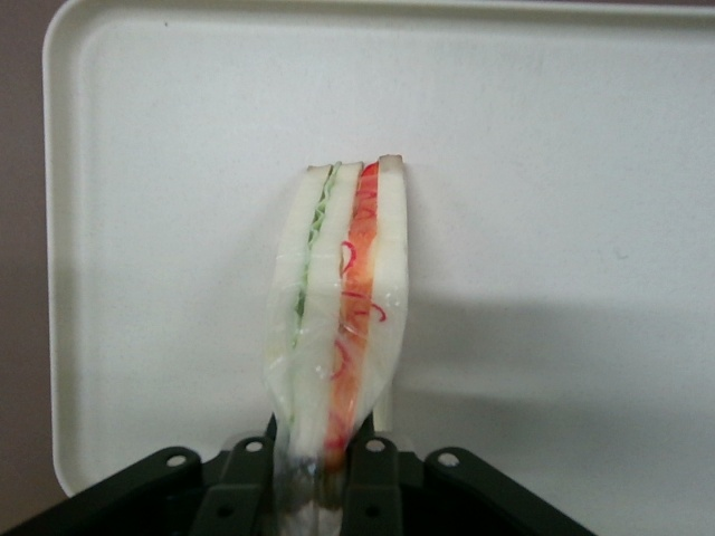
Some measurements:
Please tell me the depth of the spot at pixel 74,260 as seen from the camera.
about 0.225m
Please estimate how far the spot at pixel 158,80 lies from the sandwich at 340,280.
about 0.151m
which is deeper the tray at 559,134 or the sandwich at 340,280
the tray
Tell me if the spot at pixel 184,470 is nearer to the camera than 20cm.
yes
